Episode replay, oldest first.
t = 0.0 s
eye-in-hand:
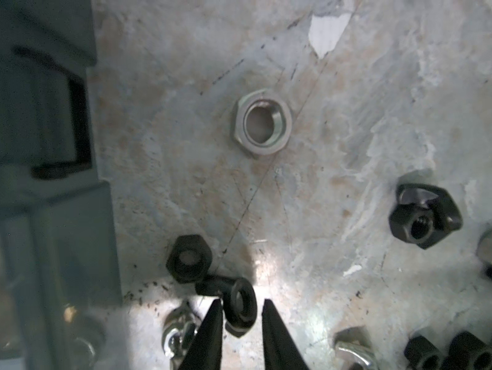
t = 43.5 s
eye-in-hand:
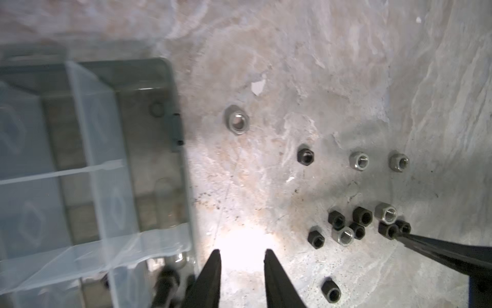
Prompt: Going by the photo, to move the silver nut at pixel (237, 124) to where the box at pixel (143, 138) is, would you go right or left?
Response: Left

